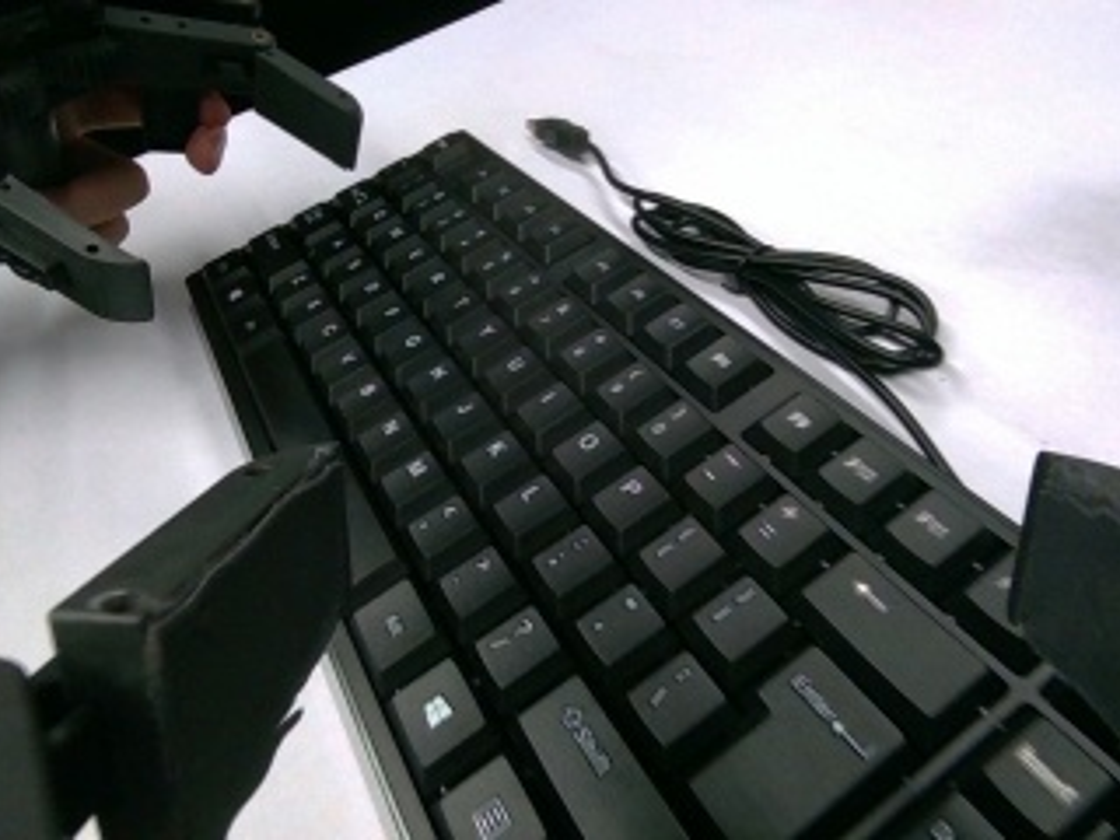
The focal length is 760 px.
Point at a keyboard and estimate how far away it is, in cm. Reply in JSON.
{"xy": [677, 638], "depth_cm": 15.0}
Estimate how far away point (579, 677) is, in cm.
14.8
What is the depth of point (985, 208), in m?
0.247
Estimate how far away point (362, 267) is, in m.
0.265
